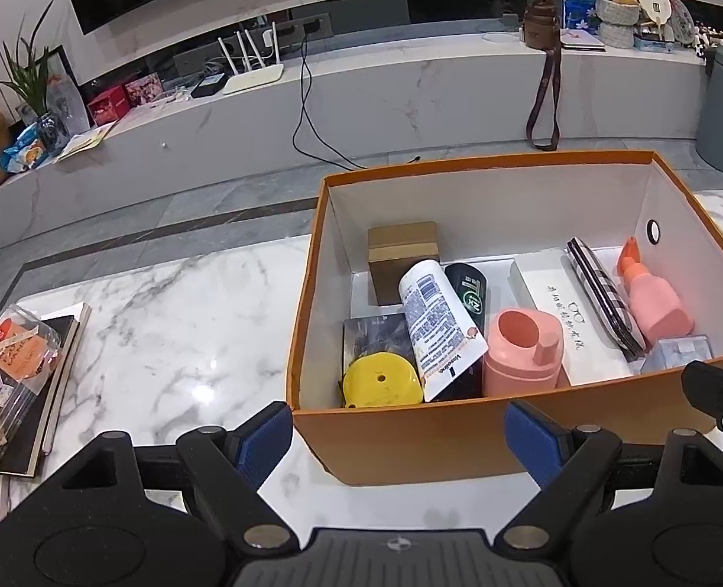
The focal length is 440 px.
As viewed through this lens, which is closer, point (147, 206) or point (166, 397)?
point (166, 397)

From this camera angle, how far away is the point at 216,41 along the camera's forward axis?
4.208ft

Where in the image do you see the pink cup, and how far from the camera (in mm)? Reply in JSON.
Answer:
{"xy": [524, 361], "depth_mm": 250}

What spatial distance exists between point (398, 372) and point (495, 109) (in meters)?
1.16

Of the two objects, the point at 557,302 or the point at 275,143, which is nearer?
the point at 557,302

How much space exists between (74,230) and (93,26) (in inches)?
31.82

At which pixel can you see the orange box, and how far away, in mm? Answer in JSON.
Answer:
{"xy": [455, 443], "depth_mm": 226}

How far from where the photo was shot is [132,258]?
1265 mm

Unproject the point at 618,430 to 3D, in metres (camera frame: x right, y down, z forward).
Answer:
(0.150, 0.081, 0.219)

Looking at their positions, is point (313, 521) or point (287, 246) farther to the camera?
point (287, 246)

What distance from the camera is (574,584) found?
0.148 ft

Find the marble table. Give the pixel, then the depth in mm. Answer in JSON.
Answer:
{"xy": [172, 334], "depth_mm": 426}

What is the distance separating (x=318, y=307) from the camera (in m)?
0.29

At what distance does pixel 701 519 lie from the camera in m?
0.05

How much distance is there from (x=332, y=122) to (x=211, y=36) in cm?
57.5

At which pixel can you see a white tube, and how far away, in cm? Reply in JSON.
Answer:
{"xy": [439, 330], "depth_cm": 29.4}

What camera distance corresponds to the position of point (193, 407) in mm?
360

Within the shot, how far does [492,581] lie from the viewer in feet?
0.16

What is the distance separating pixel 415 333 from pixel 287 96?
111.2 centimetres

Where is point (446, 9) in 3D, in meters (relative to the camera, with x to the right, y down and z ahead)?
(0.263, -0.958, 1.241)

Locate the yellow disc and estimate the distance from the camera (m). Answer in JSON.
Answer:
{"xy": [382, 382], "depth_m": 0.289}

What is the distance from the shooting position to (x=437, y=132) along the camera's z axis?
1276mm
